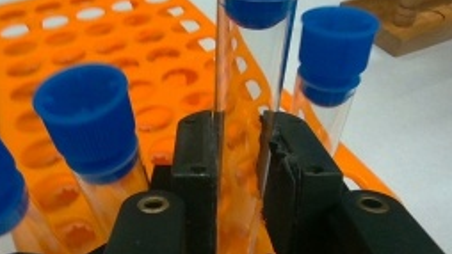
Does the left side of the frame lie nearer to the blue-capped tube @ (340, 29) than the right side does?
Options: yes | no
no
Is the left half of the image free of the blue-capped tube?
Options: yes | no
yes
